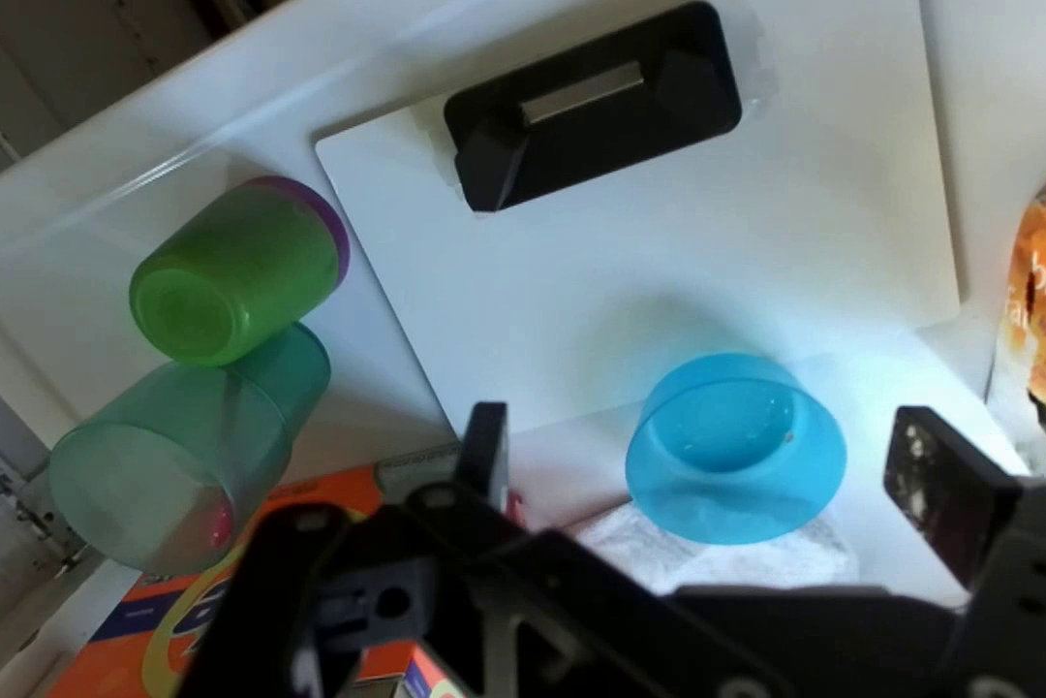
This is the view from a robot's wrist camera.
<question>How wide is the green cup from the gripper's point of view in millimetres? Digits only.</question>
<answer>66</answer>
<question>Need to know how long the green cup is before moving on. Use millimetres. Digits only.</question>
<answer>117</answer>
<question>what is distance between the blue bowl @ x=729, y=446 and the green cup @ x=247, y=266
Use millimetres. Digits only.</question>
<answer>289</answer>
